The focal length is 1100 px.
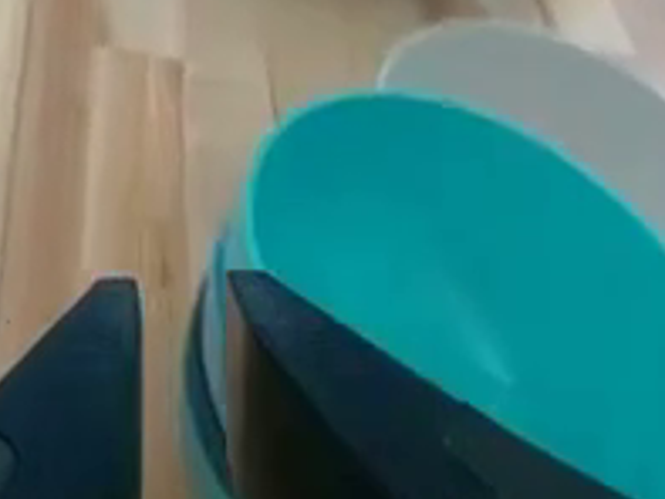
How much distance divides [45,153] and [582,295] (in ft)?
0.757

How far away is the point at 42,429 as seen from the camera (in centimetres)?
7.1

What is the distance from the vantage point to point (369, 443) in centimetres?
7.3

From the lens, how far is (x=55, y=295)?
1.399ft

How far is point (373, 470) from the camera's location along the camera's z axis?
0.070m

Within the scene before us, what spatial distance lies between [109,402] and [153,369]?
352 mm

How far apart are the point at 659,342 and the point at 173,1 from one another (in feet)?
1.050

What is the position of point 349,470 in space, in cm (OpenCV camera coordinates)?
(0.1, 1.4, 7.4)

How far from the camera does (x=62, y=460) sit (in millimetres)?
67

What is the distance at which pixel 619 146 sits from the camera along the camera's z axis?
0.524m

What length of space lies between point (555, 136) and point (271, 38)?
5.86 inches

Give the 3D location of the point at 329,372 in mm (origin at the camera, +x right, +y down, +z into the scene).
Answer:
(-1, 9, 84)

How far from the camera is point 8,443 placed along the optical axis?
68mm

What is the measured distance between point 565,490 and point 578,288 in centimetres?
31.2

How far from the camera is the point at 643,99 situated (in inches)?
20.32

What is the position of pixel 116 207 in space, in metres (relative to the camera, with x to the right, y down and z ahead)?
(-0.094, -0.018, 0.468)

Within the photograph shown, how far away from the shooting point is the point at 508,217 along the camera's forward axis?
379mm
